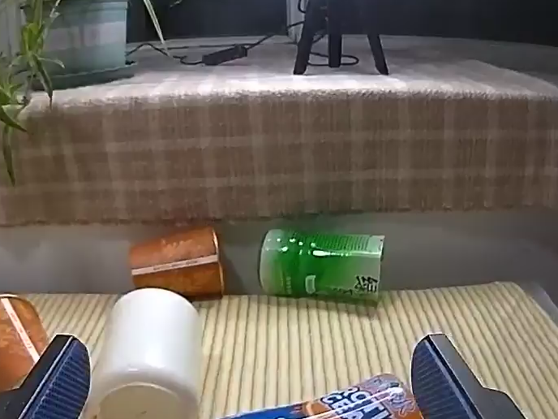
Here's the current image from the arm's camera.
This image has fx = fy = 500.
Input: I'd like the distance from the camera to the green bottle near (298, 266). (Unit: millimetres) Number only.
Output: 458
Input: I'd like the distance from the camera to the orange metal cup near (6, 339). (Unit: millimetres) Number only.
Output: 319
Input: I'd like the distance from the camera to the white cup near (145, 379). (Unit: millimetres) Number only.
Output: 282
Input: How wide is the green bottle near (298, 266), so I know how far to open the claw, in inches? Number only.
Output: 2.3
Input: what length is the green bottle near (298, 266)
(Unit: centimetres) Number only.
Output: 11.3
